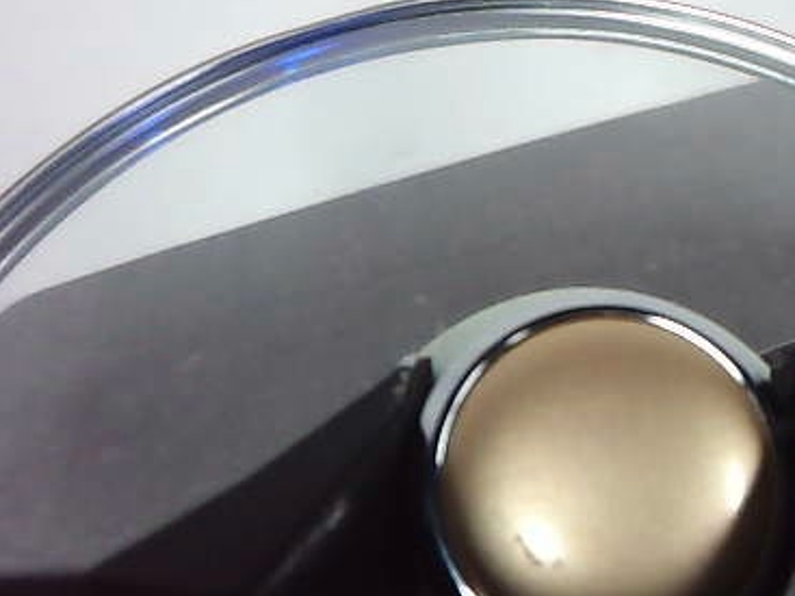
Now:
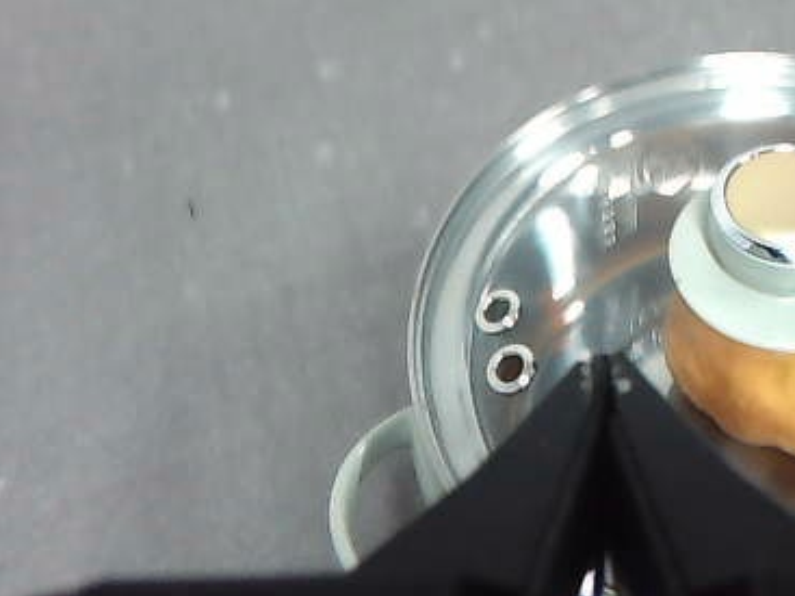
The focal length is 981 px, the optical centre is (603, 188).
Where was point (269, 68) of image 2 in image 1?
[474, 298]
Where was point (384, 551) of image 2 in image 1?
on the gripper
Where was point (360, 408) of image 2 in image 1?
out of view
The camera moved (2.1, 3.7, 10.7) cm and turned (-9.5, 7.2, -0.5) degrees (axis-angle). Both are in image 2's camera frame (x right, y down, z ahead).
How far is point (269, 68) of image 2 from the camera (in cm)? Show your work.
Match in image 1: (474, 298)
Lens distortion: small
Corrected for the turn = (474, 298) rotated by (9.5, -7.2, 0.5) degrees = (346, 134)
Parallax in x = 346 - 269 = 77 px
Pixels from centre = 346 - 603 = -257 px
Depth = (focal length * move right - pixels from centre * move ahead) / parallax = (981 * 2.1 - (-257) * 10.7) / 77 = (2060.1 - (-2749.9)) / 77 = 4810 / 77 = 62.5 cm
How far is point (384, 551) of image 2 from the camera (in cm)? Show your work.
Match in image 1: it moves with the camera, so can't triangulate
Estimated depth: about 8.3 cm
